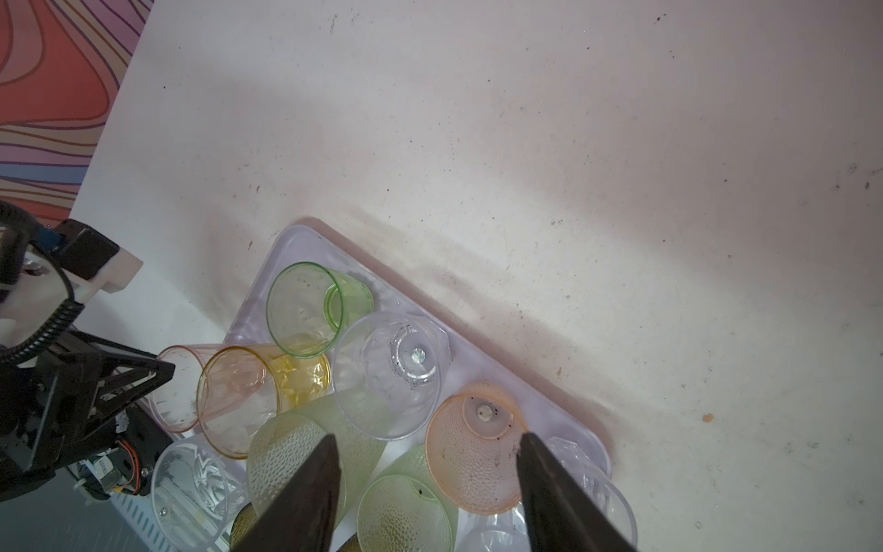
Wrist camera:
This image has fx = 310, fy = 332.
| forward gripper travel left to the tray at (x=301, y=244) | 264 mm. |
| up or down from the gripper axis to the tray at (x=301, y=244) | Down. |
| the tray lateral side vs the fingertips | Left. |
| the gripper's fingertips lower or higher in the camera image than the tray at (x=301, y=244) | Lower. |
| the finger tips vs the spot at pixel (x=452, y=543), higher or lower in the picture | Higher. |
